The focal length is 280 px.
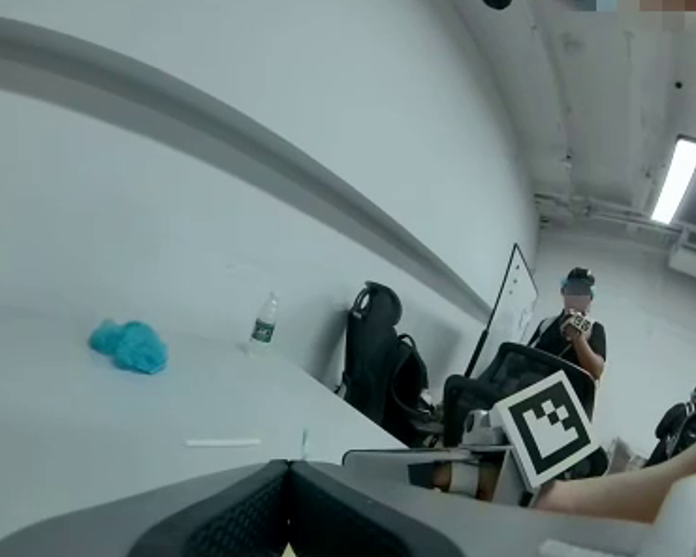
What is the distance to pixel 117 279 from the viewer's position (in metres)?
0.72

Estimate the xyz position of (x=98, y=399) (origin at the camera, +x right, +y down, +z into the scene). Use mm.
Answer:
(-391, 183, 313)

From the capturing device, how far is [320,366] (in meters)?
1.47

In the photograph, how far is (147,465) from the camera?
0.25 meters

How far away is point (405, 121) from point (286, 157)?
2.206ft

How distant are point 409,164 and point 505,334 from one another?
1.35 metres

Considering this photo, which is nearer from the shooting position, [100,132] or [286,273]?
[100,132]

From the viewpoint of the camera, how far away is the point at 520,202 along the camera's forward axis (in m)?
2.88

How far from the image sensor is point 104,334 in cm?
46.4

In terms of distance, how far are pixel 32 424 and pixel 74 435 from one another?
61 millimetres

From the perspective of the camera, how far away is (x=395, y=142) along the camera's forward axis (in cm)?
133.9

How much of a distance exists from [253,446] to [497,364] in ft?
2.44

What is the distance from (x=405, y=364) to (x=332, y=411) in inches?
25.34

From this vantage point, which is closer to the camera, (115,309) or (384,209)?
(115,309)

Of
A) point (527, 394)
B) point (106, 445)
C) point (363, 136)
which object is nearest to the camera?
point (527, 394)

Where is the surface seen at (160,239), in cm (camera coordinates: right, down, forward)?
(-59.9, -14.8, 80.8)

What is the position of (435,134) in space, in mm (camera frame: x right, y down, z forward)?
(501, -803, 1570)

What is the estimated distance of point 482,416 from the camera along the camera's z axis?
0.23m

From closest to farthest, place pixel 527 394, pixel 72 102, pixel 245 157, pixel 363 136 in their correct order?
pixel 527 394, pixel 72 102, pixel 245 157, pixel 363 136

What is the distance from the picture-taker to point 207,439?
1.173ft

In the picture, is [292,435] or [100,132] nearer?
[292,435]

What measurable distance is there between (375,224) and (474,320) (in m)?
1.91

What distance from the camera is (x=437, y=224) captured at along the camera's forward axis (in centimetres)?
171.8
